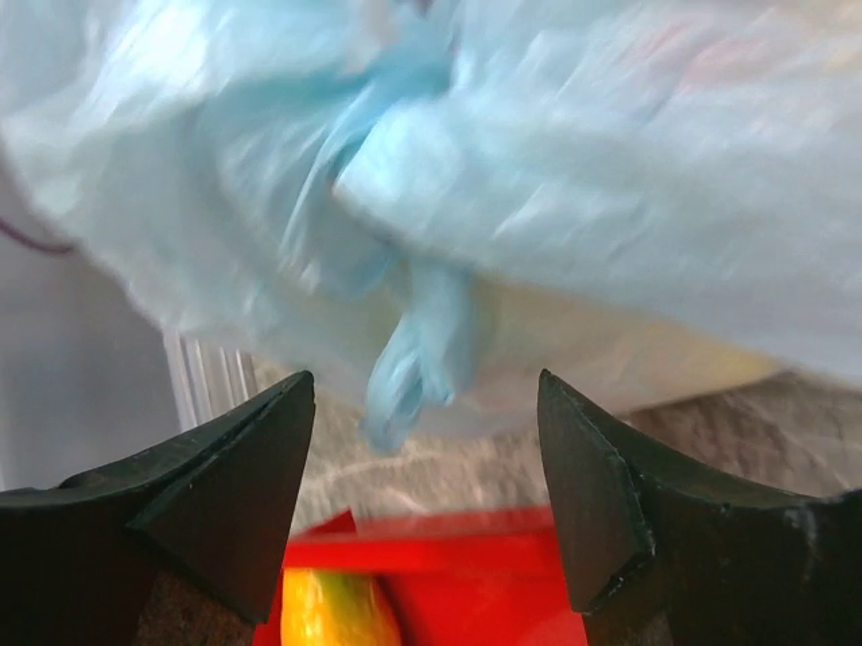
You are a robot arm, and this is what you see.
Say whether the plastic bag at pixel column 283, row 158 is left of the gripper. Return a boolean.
True
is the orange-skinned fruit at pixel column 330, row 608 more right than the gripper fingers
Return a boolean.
False
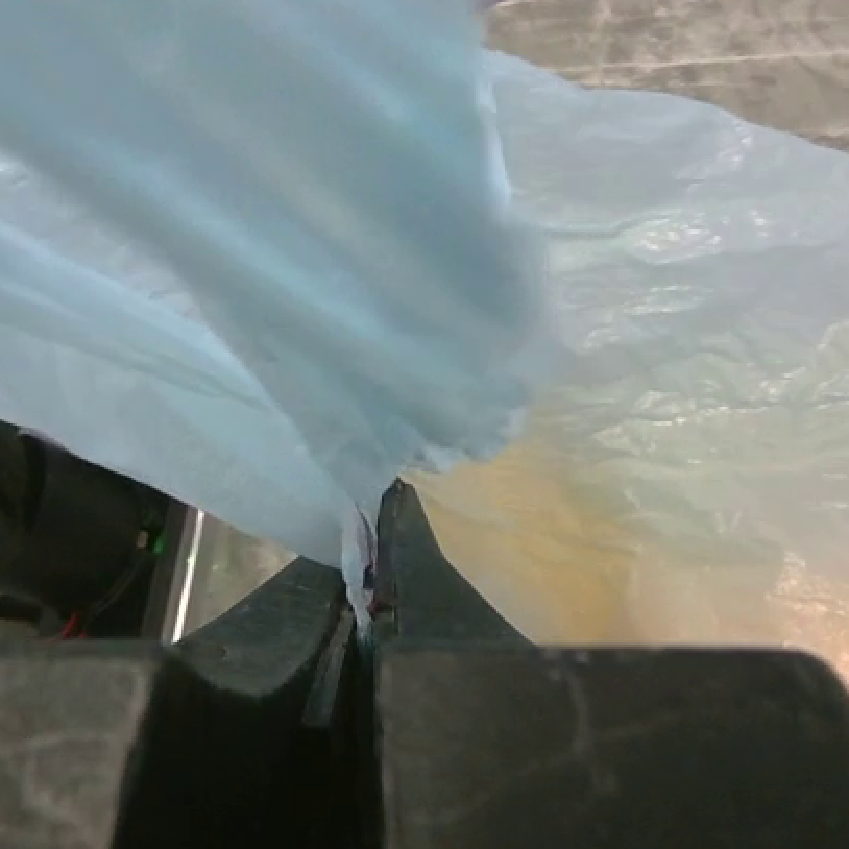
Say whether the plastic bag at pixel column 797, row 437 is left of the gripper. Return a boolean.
False
